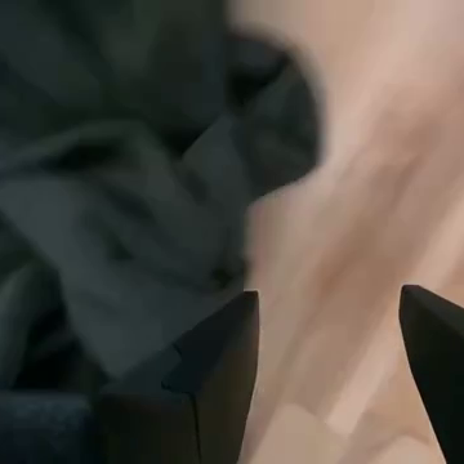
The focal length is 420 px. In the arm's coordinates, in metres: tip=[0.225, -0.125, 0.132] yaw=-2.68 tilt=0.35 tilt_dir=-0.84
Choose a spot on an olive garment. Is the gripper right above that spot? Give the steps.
Olive garment: pixel (41, 193)
Going straight down, the gripper lands at: (329, 263)
Offset right in the image ~ -0.121 m
Offset up in the image ~ 0.038 m
Image right, in the arm's axes = (cos(yaw), sin(yaw)) = (cos(-2.68), sin(-2.68)) = (-0.895, -0.445)
Image up, in the arm's axes = (-sin(yaw), cos(yaw)) = (0.445, -0.895)
Move = offset right * image right + offset up * image up = -0.121 * (-0.895, -0.445) + 0.038 * (0.445, -0.895) = (0.125, 0.020) m
New position = tip + move = (0.225, -0.125) + (0.125, 0.020) = (0.350, -0.105) m
Length of the move = sqrt(0.125**2 + 0.020**2) = 0.127 m
Lined up (within 0.02 m)? 0.127 >= 0.02, so no
